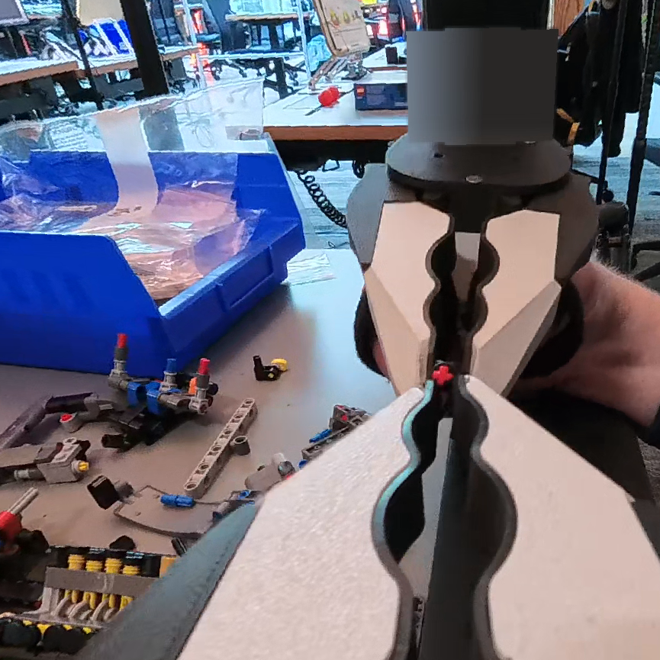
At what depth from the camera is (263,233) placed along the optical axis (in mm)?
580

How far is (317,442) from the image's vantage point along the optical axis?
0.351 meters

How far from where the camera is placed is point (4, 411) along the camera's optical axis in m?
0.439

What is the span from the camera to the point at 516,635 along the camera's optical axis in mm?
65

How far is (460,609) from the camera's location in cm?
20.8

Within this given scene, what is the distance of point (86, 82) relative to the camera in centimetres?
325.6

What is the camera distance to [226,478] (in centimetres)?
34.0

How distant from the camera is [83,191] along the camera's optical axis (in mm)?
636

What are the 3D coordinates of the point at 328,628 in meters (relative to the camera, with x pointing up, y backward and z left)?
(-0.037, -0.070, 0.000)
